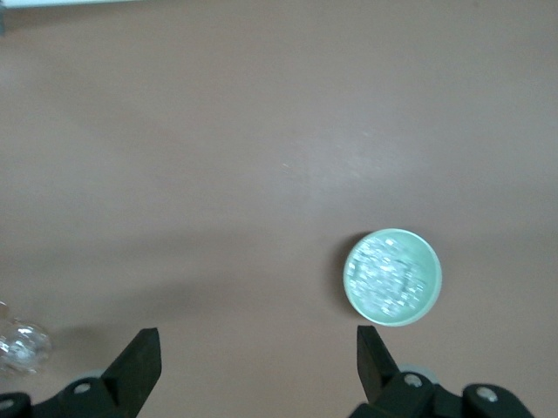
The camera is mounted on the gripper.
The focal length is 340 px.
Query: Judging by the image, how wide do you think the green bowl is? Answer in a sentence.
Result: The green bowl is approximately 13.5 centimeters in width.
